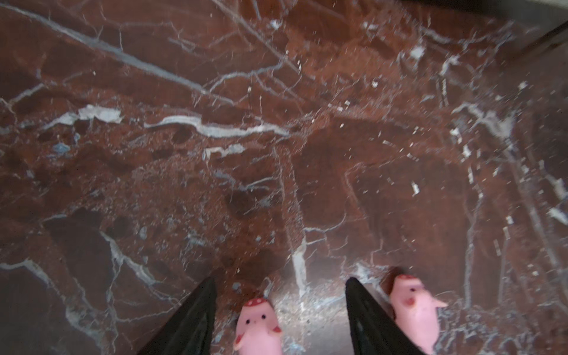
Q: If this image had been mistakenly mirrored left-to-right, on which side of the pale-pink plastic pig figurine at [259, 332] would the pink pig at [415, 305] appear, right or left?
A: left
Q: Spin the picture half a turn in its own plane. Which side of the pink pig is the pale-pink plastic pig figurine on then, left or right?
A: right
